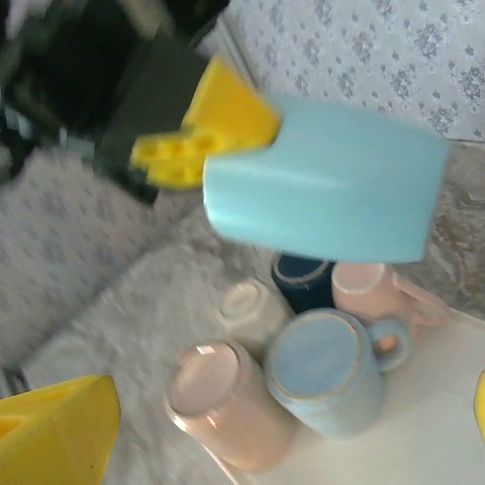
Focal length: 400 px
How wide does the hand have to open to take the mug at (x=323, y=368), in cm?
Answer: approximately 11.1 cm
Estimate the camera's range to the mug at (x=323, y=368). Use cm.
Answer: approximately 34.5 cm
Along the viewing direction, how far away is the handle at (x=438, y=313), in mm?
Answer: approximately 393 mm
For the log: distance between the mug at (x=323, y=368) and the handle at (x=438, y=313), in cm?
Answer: approximately 13.3 cm
